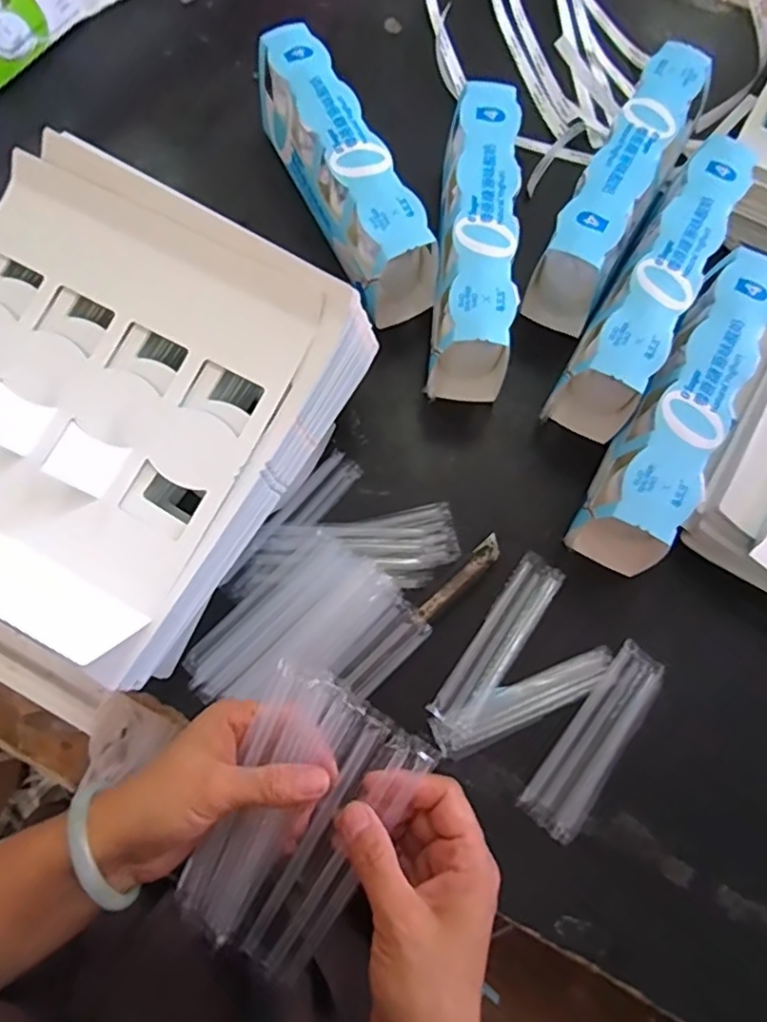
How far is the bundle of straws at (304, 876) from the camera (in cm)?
32.0
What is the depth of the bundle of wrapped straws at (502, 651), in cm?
49.2
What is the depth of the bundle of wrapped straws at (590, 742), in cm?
47.3
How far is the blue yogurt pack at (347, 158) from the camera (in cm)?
57.0
